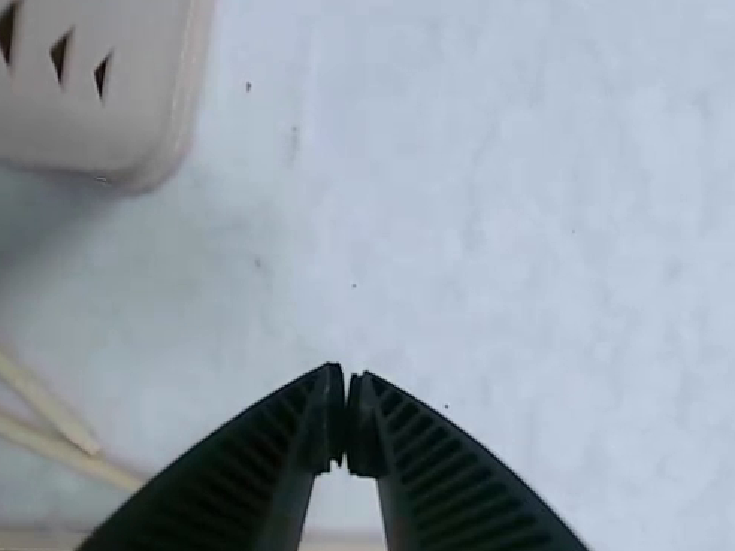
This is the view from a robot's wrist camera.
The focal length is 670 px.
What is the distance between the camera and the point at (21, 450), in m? about 0.194 metres
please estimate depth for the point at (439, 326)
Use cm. about 18.0 centimetres
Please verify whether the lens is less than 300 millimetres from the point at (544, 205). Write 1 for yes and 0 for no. 1
